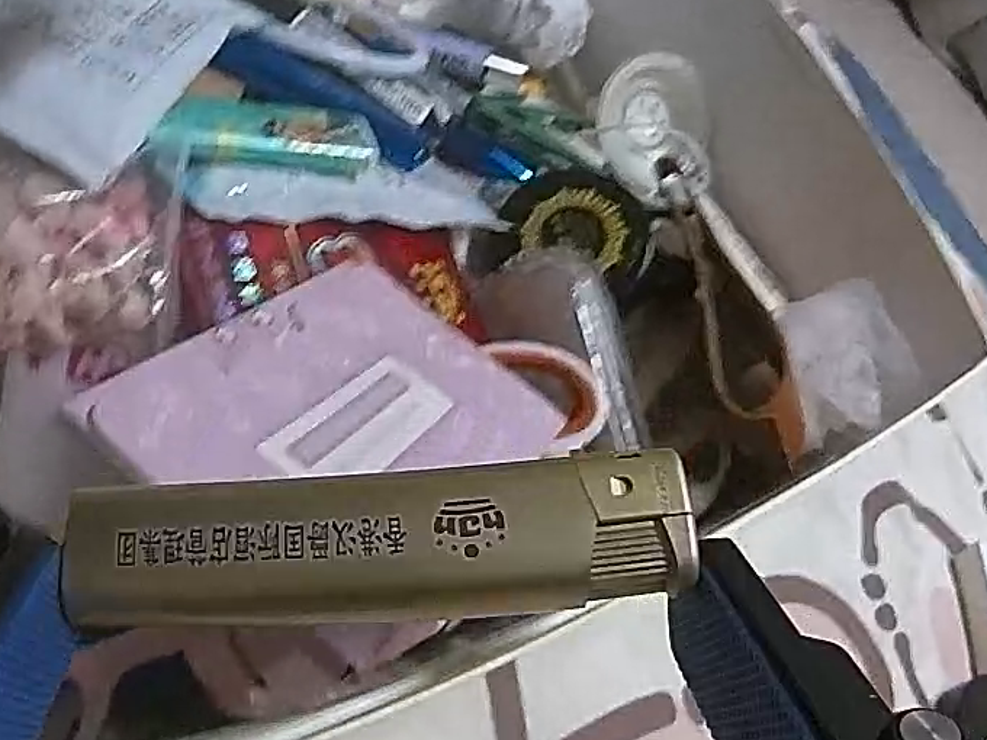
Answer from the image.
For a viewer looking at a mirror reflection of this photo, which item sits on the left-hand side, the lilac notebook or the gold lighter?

the gold lighter

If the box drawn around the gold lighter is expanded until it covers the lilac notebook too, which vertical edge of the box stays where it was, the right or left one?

right

